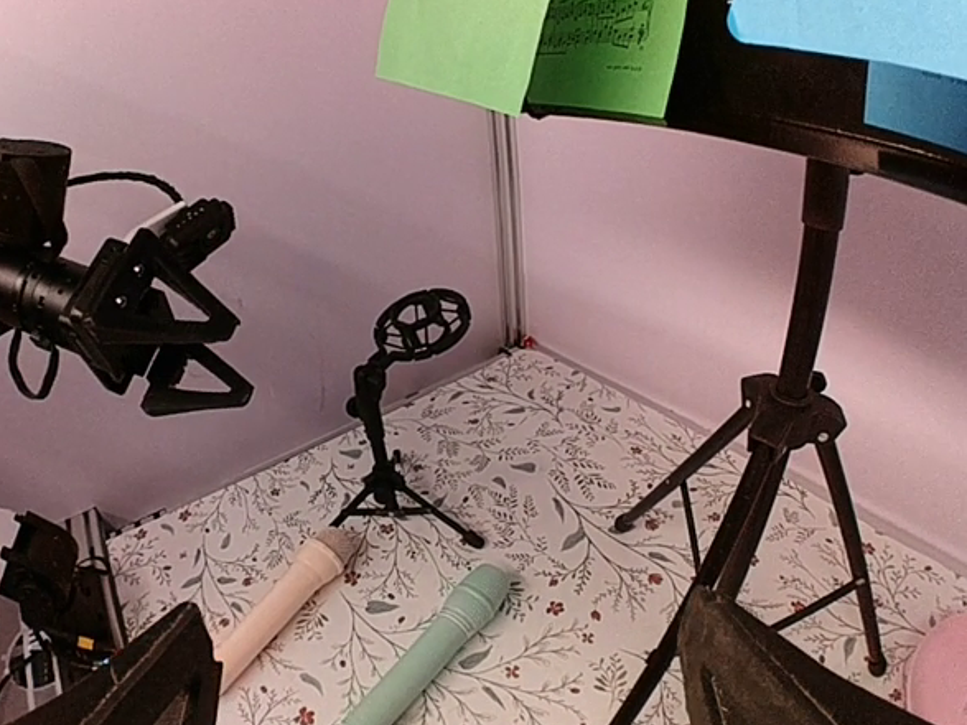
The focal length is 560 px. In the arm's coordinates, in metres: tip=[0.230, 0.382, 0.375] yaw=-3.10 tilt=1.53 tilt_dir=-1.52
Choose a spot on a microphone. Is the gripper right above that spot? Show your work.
Microphone: at (470, 607)
Where the gripper would land: below the image
Gap right in the image ≈ -0.016 m
Gap up in the image ≈ 0.246 m
Image right, in the arm's axes = (cos(yaw), sin(yaw)) = (cos(-3.10), sin(-3.10)) = (-0.999, -0.042)
Image up, in the arm's axes = (-sin(yaw), cos(yaw)) = (0.042, -0.999)
Move = gap right × image right + gap up × image up = -0.016 × (-0.999, -0.042) + 0.246 × (0.042, -0.999) = (0.026, -0.245) m
Goal = tip + move = (0.230, 0.382) + (0.026, -0.245) = (0.256, 0.137) m
Distance to move = √(0.026² + (-0.245)²) = 0.246 m
Lined up (within 0.02 m)? 0.246 ≥ 0.02, so no
